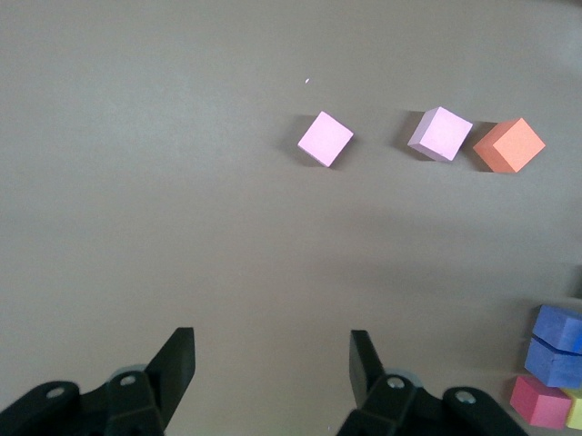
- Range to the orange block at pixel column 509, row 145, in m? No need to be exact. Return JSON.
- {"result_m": 0.54}
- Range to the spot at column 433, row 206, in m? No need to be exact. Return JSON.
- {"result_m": 0.62}
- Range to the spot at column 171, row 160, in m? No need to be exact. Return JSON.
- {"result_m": 0.60}
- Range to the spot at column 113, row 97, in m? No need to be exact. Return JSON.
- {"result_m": 0.58}
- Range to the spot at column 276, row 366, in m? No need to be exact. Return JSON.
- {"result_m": 0.66}
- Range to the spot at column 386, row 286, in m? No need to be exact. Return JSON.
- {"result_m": 0.64}
